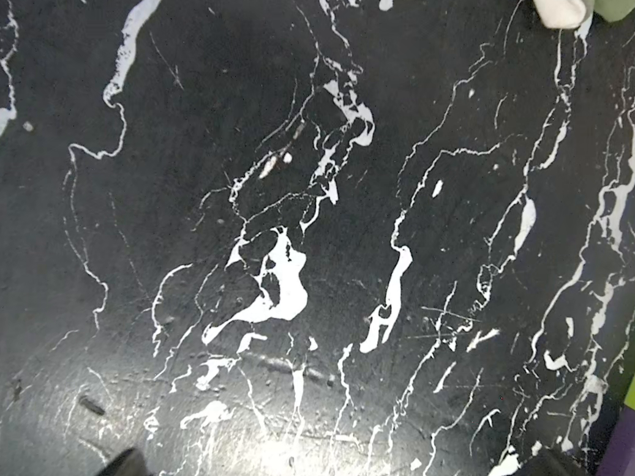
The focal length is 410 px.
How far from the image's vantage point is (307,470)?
20.2 centimetres

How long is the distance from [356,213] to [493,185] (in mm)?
74

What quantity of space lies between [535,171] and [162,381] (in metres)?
0.20

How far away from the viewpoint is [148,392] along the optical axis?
0.18 m

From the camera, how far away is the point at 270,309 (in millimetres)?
190

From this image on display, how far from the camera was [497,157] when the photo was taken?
20.2 cm

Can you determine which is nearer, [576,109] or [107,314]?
[107,314]

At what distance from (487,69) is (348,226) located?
0.329ft

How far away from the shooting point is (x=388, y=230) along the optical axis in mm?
196

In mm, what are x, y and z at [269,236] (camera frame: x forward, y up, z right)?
(186, 1, -21)

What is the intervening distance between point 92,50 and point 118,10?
0.059 feet

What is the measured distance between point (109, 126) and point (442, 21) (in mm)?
152

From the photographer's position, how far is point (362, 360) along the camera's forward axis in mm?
201

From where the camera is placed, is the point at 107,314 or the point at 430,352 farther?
the point at 430,352

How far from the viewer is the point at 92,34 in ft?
0.55

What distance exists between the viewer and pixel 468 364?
0.695 ft

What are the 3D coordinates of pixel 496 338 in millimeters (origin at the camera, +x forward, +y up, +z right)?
(213, -51, 97)

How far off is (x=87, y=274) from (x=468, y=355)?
0.598ft

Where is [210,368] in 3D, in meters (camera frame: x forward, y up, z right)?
(0.188, -0.055, -0.047)

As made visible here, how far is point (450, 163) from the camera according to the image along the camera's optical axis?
19.8cm

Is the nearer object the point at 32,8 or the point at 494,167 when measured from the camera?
the point at 32,8
